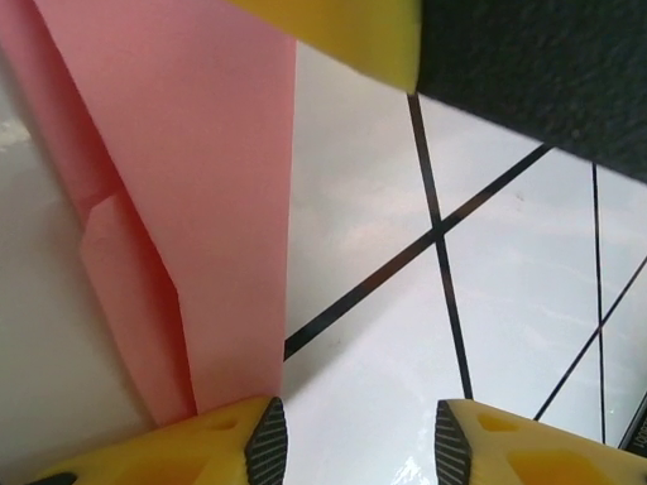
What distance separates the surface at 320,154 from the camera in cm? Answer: 9.7
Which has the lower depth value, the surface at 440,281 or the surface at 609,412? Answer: surface at 440,281
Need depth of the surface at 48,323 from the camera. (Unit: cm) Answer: 7.0
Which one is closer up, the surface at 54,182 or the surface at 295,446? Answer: surface at 54,182
